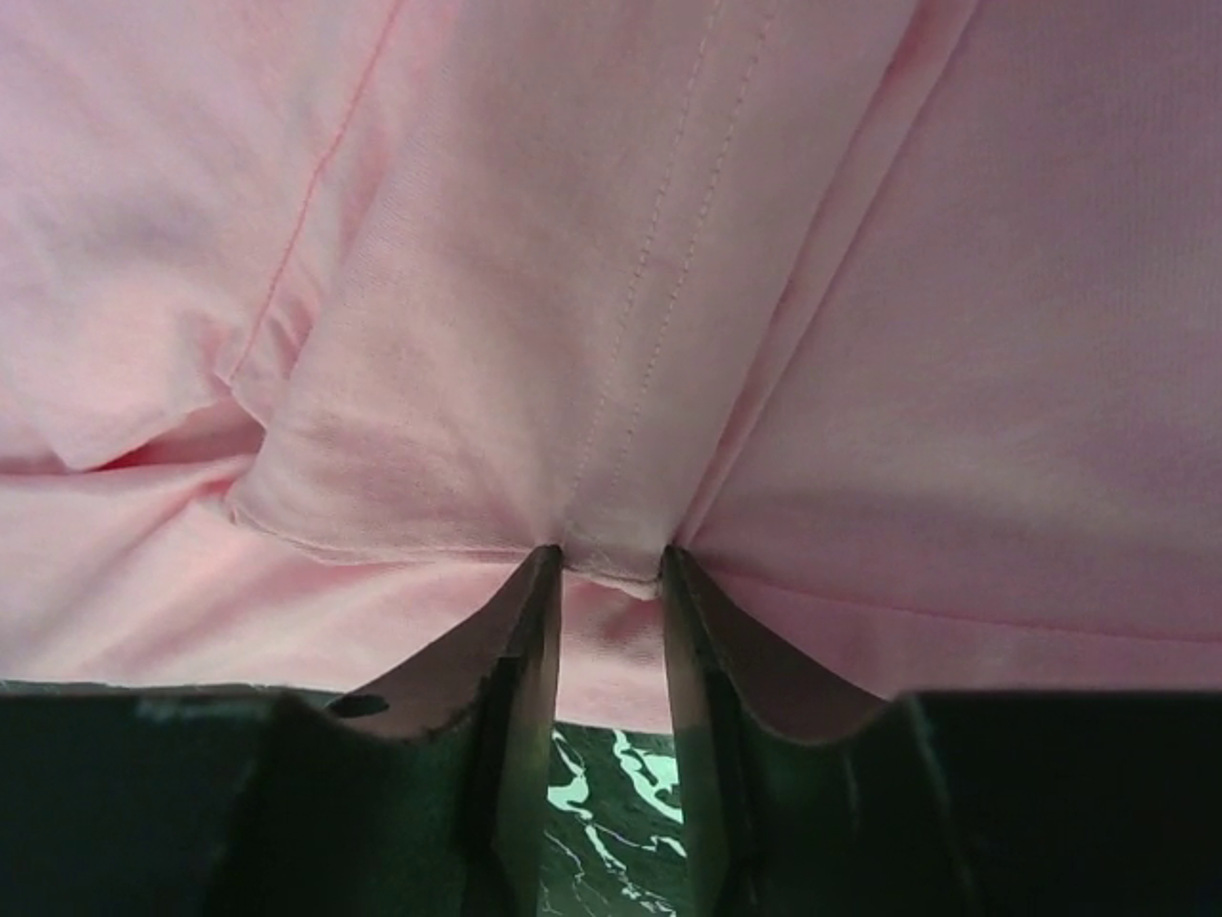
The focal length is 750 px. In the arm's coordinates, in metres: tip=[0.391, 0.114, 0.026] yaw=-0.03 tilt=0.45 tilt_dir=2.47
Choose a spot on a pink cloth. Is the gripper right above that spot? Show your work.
Pink cloth: pixel (396, 295)
Where the gripper would land: (615, 555)
Gap right in the image ≈ -0.041 m
Gap up in the image ≈ 0.050 m
Image right, in the arm's axes = (cos(yaw), sin(yaw)) = (cos(-0.03), sin(-0.03)) = (1.000, -0.030)
Image up, in the arm's axes = (-sin(yaw), cos(yaw)) = (0.030, 1.000)
Move = gap right × image right + gap up × image up = -0.041 × (1.000, -0.030) + 0.050 × (0.030, 1.000) = (-0.040, 0.051) m
Target = tip + move = (0.391, 0.114) + (-0.040, 0.051) = (0.351, 0.165) m
Distance to move = √((-0.040)² + 0.051²) = 0.065 m
Lined up (within 0.02 m)? 0.065 ≥ 0.02, so no
